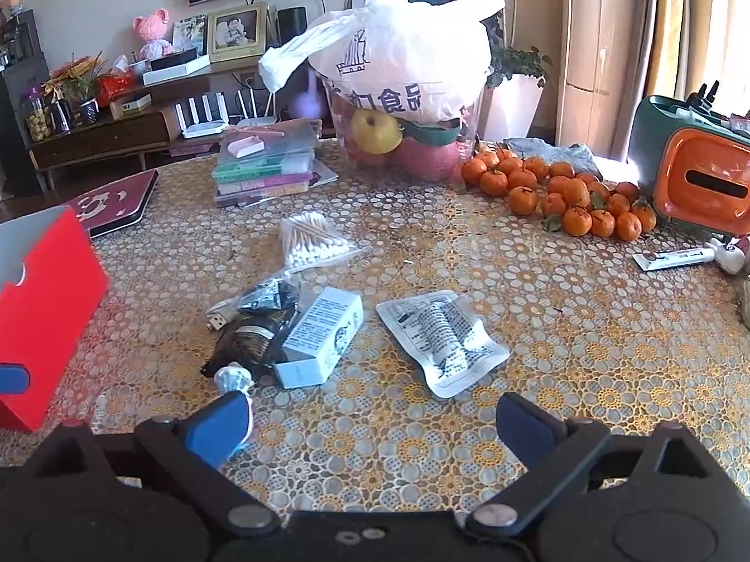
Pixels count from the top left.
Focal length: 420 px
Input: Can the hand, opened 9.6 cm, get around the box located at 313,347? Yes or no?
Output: yes
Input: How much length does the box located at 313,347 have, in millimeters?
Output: roughly 89 mm
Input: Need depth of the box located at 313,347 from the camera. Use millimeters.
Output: roughly 290 mm
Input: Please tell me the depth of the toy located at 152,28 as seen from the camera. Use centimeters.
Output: roughly 157.0 cm
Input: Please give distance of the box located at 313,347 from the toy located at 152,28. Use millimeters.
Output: roughly 2210 mm
